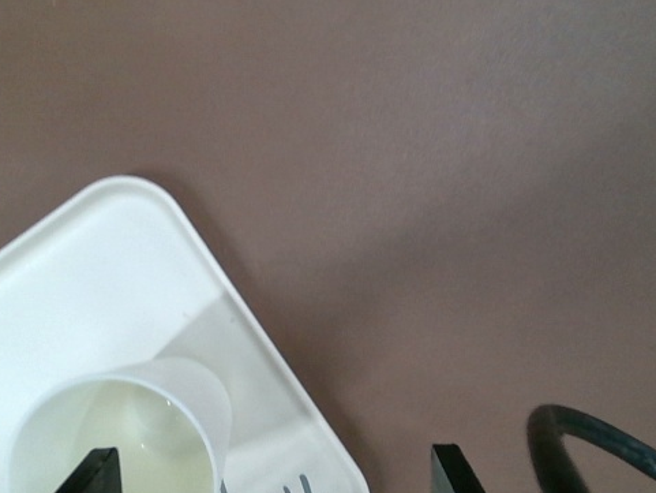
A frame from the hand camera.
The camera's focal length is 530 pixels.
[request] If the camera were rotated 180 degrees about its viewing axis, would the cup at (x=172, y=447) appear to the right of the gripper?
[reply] yes
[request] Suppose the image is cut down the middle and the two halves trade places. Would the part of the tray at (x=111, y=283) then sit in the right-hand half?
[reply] yes
